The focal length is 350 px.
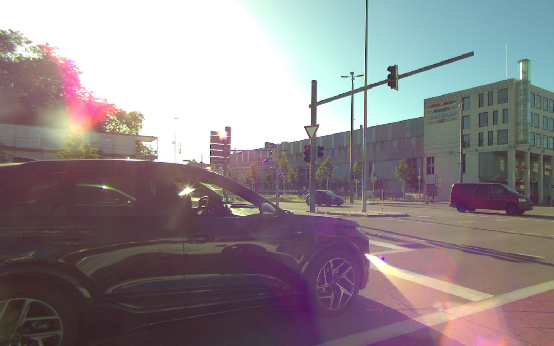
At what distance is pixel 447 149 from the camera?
222 feet

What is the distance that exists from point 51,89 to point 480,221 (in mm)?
53684

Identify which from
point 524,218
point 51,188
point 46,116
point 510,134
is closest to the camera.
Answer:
point 51,188

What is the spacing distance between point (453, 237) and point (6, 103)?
195 feet

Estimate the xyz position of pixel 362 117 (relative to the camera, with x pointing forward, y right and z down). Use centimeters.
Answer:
(1965, 489, -304)

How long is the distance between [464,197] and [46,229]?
24.9 meters

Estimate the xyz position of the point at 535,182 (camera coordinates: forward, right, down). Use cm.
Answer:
(6308, 4901, 166)

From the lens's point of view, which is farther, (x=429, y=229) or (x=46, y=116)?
(x=46, y=116)

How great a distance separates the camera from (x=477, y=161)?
62549 mm

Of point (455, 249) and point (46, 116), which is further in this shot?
point (46, 116)

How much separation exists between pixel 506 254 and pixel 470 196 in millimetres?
17259

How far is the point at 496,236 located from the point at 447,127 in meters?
65.1

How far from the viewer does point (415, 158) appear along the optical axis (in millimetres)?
74008

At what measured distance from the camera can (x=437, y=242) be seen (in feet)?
28.2

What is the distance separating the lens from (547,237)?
9.82m

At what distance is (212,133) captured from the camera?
33187mm

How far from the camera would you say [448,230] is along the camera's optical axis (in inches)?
438

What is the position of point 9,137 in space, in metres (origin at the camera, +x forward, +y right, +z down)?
(40.92, -30.08, -3.79)

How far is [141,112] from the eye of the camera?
68.7 m

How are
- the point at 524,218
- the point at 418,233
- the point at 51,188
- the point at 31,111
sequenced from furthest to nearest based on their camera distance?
the point at 31,111 → the point at 524,218 → the point at 418,233 → the point at 51,188

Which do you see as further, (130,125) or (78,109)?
(130,125)

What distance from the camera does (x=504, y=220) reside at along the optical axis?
15.2 meters

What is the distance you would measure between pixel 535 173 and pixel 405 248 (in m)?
72.0
